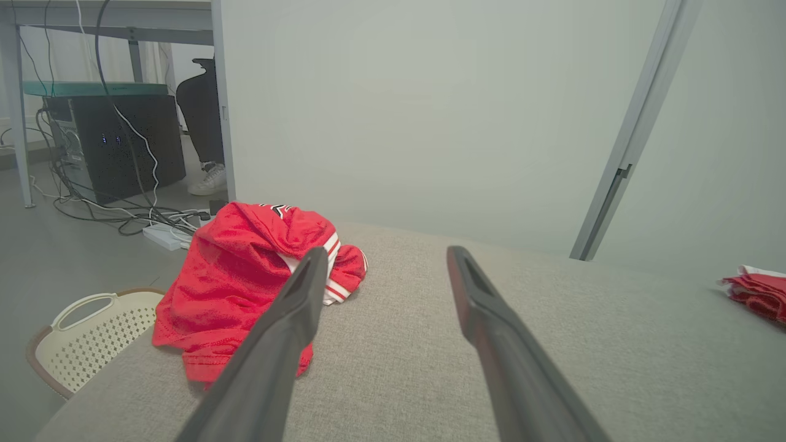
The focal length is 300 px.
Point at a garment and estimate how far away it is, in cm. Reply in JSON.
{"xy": [198, 89], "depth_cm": 147.9}
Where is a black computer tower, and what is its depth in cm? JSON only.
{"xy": [91, 142], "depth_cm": 124.4}
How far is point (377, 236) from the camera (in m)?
0.50
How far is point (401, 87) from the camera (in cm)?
70.3
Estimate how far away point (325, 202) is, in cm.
85.4
